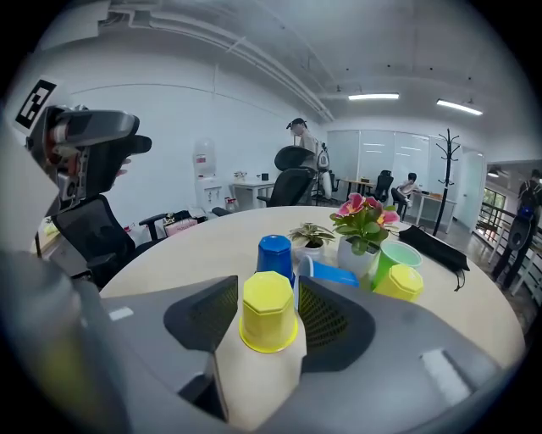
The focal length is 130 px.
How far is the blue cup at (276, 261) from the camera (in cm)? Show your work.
Physical span ≈ 4.9 cm
Edge pixels: (257, 261), (291, 261)
Span in pixels = 291 - 257 = 34 px
Distance from the camera = focal length * physical span / span in pixels = 130 * 4.9 / 34 = 18.7 cm
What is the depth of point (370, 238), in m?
0.155
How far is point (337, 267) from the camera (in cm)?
23.1
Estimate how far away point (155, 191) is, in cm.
121.7
